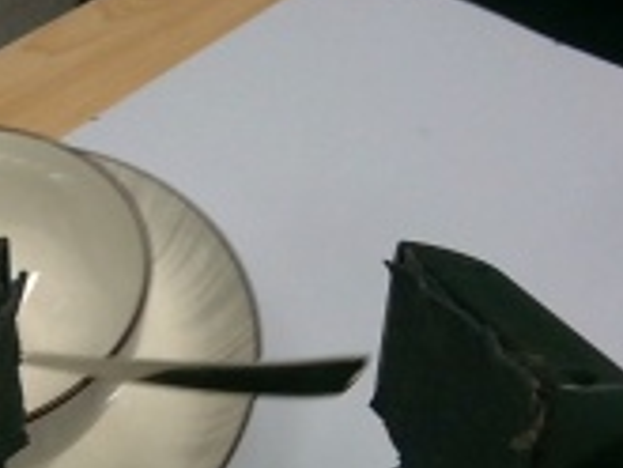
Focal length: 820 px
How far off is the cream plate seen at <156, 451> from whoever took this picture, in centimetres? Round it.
Approx. 24 cm.

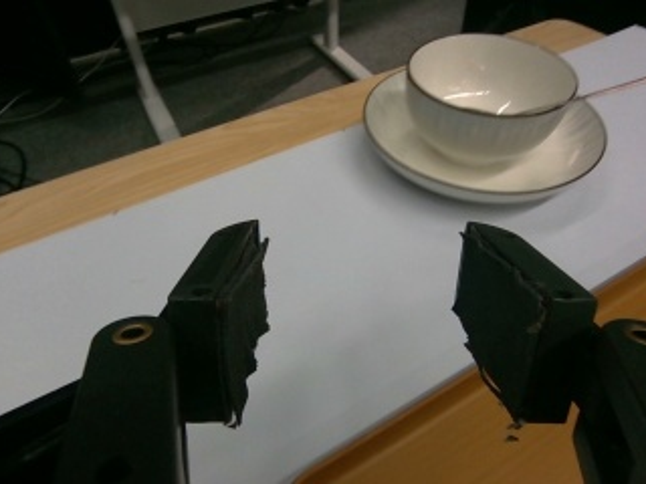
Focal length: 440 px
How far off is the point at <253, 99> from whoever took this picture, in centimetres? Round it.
Approx. 162 cm.

